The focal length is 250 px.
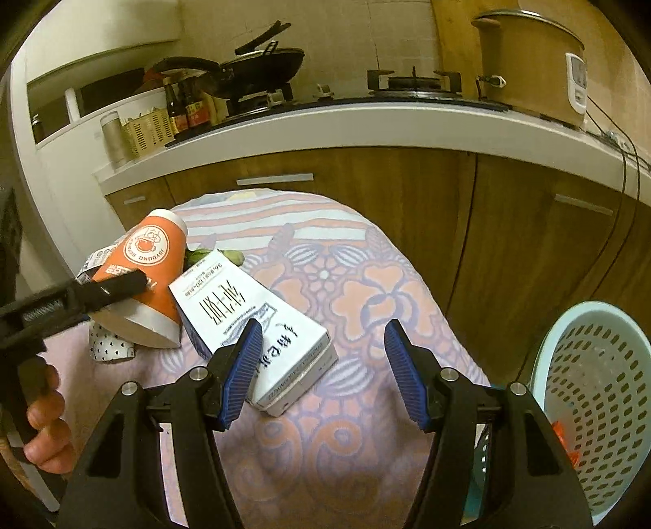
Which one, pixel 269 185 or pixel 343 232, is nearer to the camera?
pixel 343 232

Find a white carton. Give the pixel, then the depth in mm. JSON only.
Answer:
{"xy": [293, 339], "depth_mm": 124}

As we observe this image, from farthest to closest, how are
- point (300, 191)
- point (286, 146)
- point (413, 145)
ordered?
1. point (300, 191)
2. point (286, 146)
3. point (413, 145)

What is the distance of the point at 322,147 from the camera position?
0.313 meters

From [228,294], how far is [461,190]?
1.023ft

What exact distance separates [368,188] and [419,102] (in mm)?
158

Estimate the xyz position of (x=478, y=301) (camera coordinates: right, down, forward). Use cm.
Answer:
(29.2, 6.9, 40.9)

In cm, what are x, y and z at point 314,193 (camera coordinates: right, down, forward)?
(-1.7, -11.1, 37.6)

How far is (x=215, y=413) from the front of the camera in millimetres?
60

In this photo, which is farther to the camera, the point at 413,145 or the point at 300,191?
the point at 300,191

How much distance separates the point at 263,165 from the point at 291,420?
1.171 feet

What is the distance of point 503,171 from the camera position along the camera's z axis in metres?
0.252

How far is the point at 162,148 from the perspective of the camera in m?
0.506

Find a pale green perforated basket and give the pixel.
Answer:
(594, 407)

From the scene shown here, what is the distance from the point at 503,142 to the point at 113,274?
1.393 ft

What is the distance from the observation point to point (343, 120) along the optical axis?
0.278 m

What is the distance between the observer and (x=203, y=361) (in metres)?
0.163

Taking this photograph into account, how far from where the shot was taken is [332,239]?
9.53 inches

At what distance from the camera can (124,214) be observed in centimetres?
61.0
